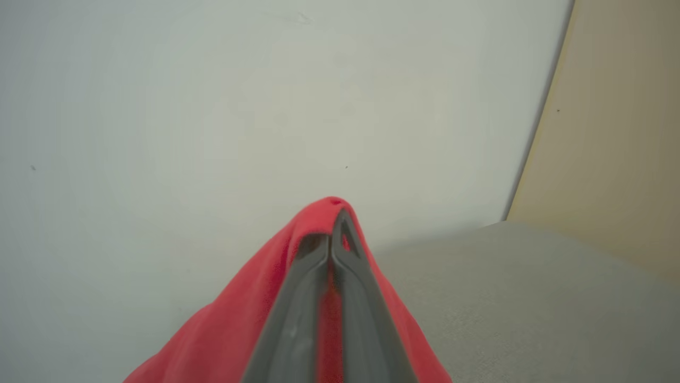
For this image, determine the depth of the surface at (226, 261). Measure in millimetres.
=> 598 millimetres
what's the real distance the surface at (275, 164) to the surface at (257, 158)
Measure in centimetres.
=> 4.0 centimetres
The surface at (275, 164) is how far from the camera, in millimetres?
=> 556 millimetres
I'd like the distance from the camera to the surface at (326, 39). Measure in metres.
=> 0.495 metres
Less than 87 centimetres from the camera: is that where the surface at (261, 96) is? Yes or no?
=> Yes
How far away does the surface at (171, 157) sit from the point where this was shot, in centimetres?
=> 45.7 centimetres
